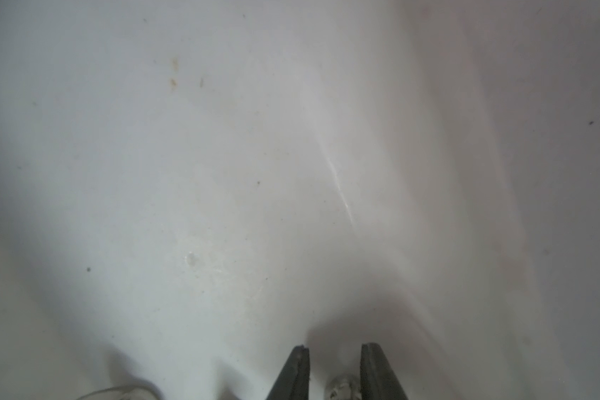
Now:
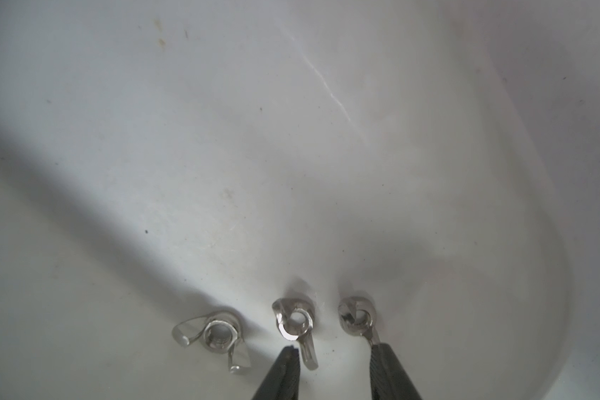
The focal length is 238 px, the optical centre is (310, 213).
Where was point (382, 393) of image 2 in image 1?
on the gripper
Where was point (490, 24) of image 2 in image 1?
[538, 206]
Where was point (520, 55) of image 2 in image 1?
[578, 240]
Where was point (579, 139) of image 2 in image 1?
out of view
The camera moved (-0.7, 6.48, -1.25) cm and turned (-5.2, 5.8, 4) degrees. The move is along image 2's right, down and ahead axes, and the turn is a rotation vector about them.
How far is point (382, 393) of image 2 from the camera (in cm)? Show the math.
In image 1: it moves with the camera, so can't triangulate
Depth by eye ≈ 7.4 cm
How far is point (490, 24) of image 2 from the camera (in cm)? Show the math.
In image 1: (538, 206)
Lens distortion: small, but non-square pixels can throw off triangulation
Depth by eye ≈ 11.0 cm
